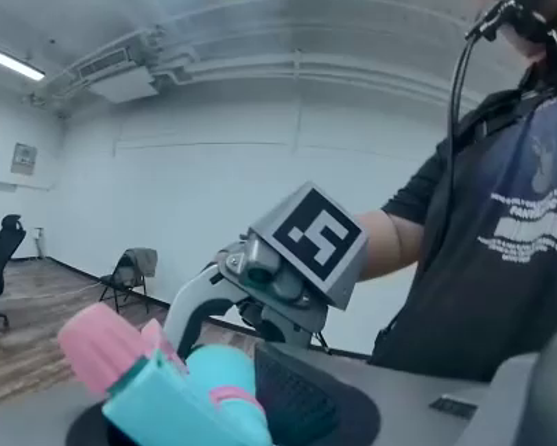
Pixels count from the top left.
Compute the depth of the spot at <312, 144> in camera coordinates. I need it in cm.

266.2 centimetres

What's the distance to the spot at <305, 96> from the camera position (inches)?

106.1 inches

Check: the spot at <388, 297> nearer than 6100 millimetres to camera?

yes

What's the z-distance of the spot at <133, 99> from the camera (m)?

2.911 metres

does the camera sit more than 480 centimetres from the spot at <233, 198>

no

